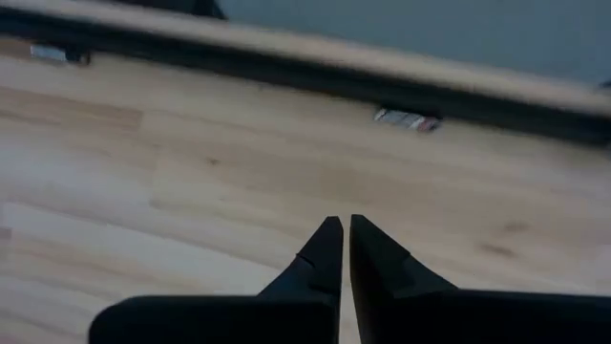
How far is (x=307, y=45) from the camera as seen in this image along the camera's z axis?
0.234m

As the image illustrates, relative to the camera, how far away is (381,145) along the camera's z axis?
22.9 centimetres

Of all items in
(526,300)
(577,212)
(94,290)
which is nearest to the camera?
(526,300)

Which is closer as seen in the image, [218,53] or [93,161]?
[218,53]

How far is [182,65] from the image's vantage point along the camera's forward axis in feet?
0.777

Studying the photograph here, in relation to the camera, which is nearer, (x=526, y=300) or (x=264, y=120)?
(x=526, y=300)

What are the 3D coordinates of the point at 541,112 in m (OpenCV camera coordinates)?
(0.159, -0.041, 0.209)

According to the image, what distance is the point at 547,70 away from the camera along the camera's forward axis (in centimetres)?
22.1

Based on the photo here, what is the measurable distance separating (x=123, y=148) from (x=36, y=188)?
0.083 m

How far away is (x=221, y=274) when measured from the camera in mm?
237

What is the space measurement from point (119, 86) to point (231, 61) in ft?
0.327

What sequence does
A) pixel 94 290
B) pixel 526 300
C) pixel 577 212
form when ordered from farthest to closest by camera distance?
1. pixel 94 290
2. pixel 577 212
3. pixel 526 300

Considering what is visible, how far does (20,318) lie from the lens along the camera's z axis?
0.823ft

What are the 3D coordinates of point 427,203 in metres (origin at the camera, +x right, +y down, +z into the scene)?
(0.086, 0.021, 0.224)

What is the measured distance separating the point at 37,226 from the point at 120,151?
0.094m

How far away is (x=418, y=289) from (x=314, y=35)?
0.719 ft

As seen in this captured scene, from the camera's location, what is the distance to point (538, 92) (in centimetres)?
21.7

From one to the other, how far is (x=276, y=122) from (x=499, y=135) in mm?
162

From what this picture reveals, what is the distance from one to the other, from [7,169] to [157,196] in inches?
5.28

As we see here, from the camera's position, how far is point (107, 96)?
0.822ft

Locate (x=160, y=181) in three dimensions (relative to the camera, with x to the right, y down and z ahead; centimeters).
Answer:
(-11.5, 0.6, 24.4)

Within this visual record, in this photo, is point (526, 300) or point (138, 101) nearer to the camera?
point (526, 300)

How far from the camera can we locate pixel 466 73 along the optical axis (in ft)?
0.733
